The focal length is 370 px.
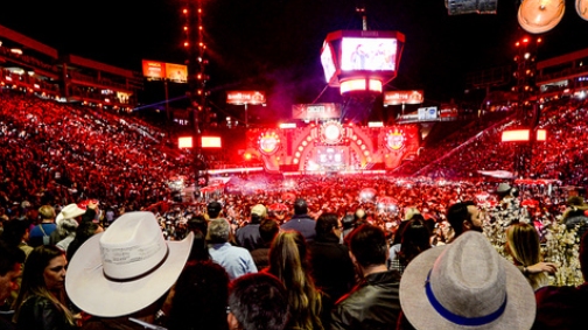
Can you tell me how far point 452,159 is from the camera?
34.7 metres

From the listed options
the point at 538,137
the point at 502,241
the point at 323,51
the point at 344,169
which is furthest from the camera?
the point at 344,169

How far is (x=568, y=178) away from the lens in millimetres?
22911

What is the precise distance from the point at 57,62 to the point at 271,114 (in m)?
24.4

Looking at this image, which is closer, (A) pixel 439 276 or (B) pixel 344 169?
(A) pixel 439 276

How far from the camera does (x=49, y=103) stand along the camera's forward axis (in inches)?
1390

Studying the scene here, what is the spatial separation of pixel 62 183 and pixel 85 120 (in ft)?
60.0

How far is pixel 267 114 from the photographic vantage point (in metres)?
48.7

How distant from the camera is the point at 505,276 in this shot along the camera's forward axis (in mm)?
1548

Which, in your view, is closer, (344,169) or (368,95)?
(368,95)

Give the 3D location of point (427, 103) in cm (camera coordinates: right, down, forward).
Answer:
(1714, -784, 4786)

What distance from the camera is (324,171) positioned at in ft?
118

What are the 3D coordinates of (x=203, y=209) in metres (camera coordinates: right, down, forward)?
(-3.78, 1.89, 15.83)

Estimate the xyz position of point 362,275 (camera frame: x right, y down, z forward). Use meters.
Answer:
(0.59, 0.96, 3.17)

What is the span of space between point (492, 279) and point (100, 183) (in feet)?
68.9

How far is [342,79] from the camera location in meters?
23.3

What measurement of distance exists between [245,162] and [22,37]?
25059 millimetres

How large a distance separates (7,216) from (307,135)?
90.2 ft

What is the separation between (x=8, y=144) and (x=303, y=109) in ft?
80.2

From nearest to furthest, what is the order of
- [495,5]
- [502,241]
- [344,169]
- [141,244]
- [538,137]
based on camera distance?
[141,244], [495,5], [502,241], [538,137], [344,169]

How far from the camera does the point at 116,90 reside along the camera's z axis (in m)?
48.6

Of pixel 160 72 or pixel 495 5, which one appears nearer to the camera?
pixel 495 5

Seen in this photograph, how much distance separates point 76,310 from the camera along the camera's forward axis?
3.65 m
